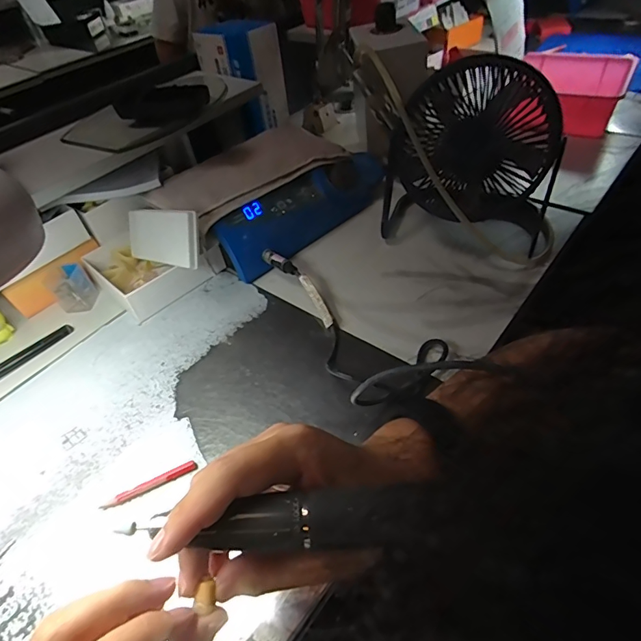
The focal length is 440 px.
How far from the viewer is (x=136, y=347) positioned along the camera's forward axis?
471 mm

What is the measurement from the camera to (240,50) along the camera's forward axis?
62.1 cm

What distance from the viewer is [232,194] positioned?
1.667 ft

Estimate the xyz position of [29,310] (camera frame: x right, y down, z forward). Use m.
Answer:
(-0.351, -0.012, 0.527)

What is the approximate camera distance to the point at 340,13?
0.662m

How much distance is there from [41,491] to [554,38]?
1289 mm

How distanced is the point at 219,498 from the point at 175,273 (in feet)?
1.121

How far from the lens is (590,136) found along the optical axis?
711mm

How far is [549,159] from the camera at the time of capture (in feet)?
1.528

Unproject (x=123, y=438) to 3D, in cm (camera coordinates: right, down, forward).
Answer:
(-17.7, 10.6, 39.3)

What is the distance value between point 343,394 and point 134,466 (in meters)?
0.189

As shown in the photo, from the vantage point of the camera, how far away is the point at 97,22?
162.7cm

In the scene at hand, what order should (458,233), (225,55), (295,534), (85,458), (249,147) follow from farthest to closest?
(225,55) → (249,147) → (458,233) → (85,458) → (295,534)

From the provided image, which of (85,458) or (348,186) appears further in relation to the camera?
(348,186)

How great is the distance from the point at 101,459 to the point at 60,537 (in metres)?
0.064

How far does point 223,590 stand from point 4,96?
5.624 ft

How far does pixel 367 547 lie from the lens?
201 mm

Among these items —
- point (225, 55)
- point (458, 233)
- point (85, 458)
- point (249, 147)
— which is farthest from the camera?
point (225, 55)

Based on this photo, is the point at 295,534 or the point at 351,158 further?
the point at 351,158

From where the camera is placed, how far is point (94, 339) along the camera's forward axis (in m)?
0.485

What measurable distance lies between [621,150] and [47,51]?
6.353 feet

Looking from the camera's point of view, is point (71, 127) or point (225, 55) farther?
point (225, 55)

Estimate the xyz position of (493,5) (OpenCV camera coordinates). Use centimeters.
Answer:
(24.1, -44.0, 61.0)
